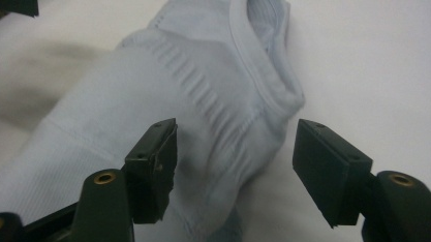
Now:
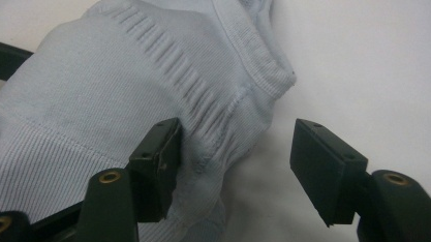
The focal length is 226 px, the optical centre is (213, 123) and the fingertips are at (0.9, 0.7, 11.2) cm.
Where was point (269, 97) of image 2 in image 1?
[280, 118]
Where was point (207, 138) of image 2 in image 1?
[223, 153]
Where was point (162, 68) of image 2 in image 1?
[187, 91]
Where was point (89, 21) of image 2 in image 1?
[126, 50]
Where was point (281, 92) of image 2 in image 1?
[291, 113]
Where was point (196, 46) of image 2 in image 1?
[217, 72]
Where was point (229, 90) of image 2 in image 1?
[244, 111]
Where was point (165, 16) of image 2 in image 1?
[190, 45]
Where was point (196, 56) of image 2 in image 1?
[216, 81]
